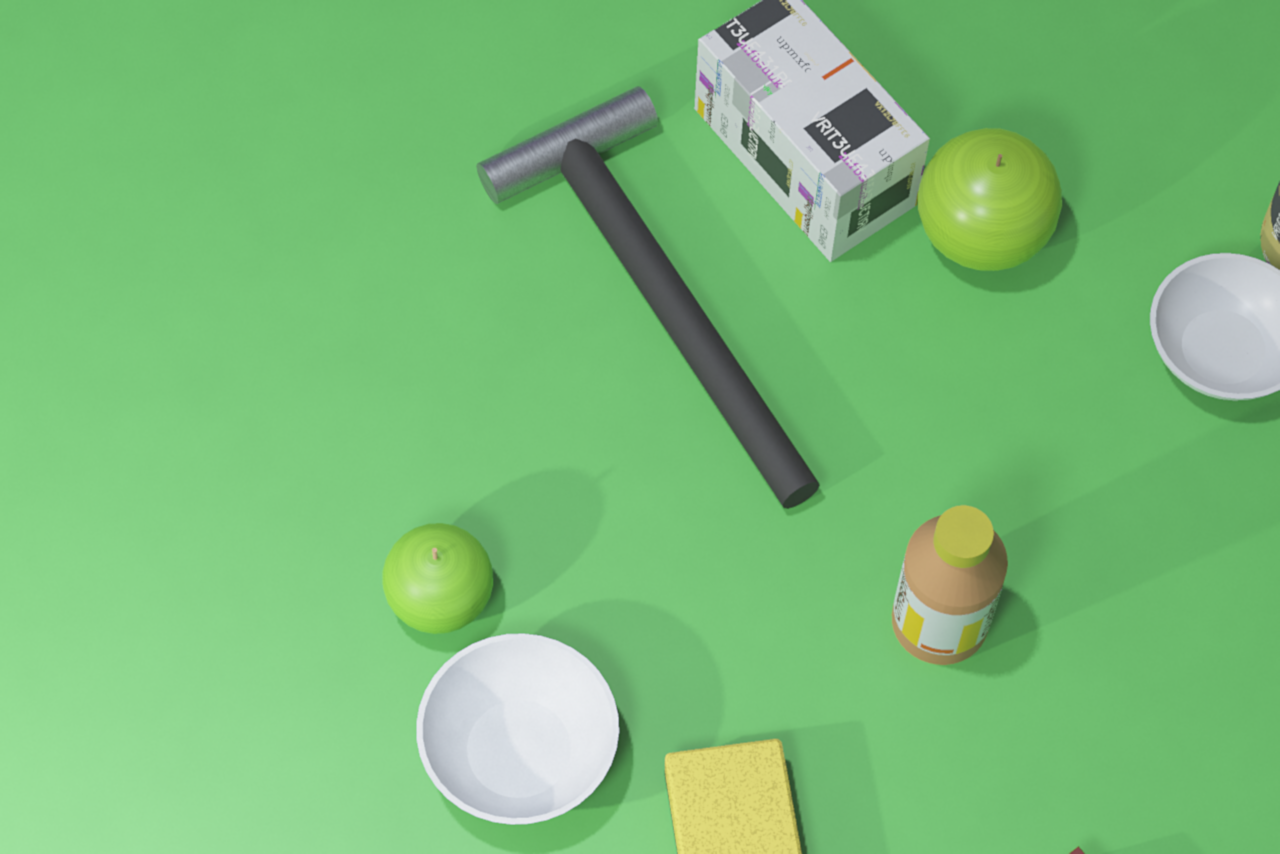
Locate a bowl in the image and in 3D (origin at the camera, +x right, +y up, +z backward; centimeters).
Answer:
[1221,325], at (34.1, 5.9, -172.2)

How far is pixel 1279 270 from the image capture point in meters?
1.727

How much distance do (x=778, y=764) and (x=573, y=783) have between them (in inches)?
4.36

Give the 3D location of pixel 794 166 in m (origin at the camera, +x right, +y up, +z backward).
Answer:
(0.090, 0.151, -1.705)

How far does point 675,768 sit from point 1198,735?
291 mm

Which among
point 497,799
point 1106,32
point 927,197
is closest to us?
point 497,799

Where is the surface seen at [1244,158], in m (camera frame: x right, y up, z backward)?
(0.366, 0.163, -1.778)

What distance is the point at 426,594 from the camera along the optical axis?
1.588m

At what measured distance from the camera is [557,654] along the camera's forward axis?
1595 millimetres

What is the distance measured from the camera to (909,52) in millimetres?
1809

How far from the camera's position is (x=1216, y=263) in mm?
1714

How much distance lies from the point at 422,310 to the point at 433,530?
173 mm

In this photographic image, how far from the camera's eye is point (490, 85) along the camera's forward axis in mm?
1793

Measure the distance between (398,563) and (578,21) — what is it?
40.2 cm

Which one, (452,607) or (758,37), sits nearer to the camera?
(452,607)

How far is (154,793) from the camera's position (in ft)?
5.212

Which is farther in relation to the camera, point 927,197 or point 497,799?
point 927,197

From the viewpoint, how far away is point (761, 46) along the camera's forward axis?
1.717 metres
